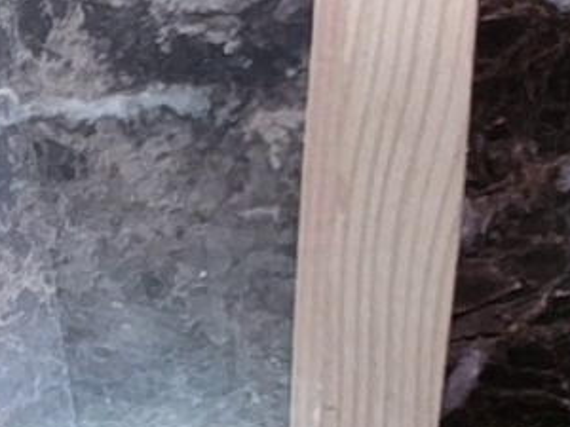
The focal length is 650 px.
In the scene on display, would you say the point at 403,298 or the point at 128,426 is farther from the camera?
the point at 128,426

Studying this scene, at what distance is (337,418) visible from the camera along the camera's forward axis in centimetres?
7.2

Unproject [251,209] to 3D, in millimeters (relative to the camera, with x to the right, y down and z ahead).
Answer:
(-5, -1, 96)

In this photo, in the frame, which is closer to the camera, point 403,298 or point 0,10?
point 403,298

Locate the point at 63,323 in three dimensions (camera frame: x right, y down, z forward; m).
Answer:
(-0.038, 0.018, 0.106)

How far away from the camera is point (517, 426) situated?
90mm

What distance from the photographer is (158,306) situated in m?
0.10

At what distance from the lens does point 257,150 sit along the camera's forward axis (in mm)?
95

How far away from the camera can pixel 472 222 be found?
3.50 inches

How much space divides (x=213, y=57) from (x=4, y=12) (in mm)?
41

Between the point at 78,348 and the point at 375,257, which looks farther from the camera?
the point at 78,348

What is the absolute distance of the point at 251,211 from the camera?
0.316 ft

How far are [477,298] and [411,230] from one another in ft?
0.09

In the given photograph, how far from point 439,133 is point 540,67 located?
2.8 cm

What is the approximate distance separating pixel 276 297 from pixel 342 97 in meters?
0.04

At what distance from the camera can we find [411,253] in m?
0.07

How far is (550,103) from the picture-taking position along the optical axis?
0.09 meters

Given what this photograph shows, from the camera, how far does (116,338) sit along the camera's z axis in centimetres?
10.4

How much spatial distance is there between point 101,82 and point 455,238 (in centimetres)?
6.1

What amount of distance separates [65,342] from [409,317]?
2.52 inches

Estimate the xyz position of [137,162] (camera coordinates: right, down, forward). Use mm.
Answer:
(-23, -8, 100)
